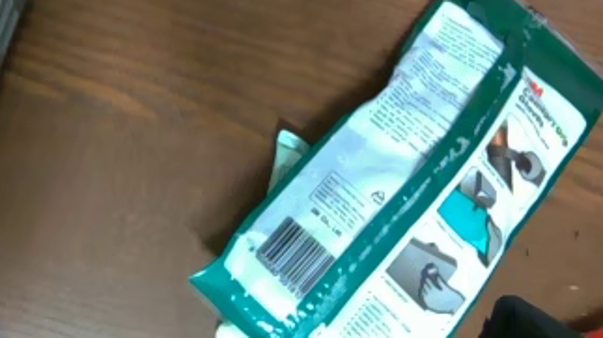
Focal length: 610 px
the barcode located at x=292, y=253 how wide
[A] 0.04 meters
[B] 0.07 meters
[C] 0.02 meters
[A] 0.04 meters
